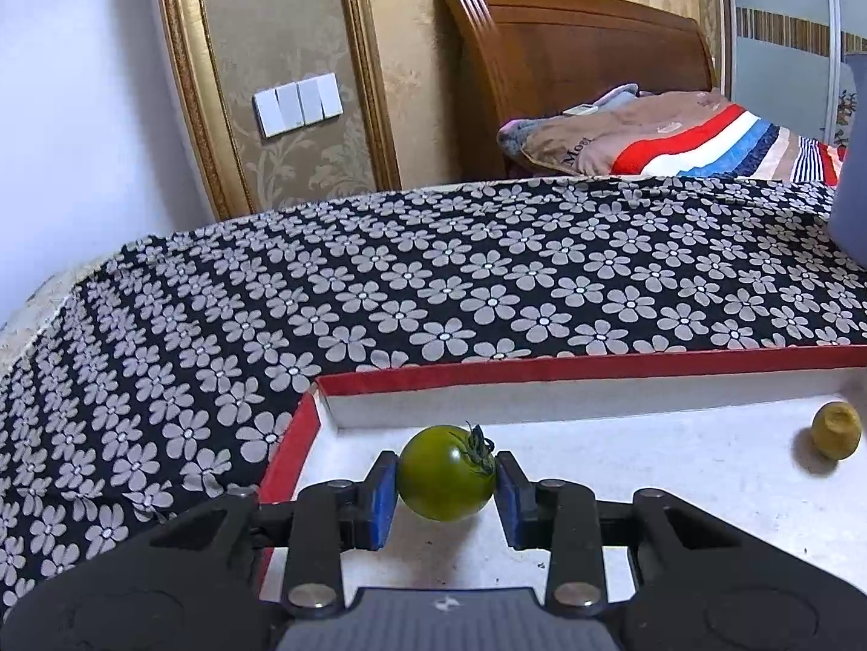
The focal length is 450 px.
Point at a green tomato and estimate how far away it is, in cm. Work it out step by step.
Location: (444, 468)
Opposite edges: (445, 425), (445, 521)
Size in the image = 521 - 425 = 96 px
Physical size ≈ 3.1 cm
Depth = focal length * physical size / size in the image = 450 * 3.1 / 96 = 14.5 cm
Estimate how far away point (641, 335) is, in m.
0.26
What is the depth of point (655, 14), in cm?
135.2
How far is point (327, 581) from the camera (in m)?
0.06
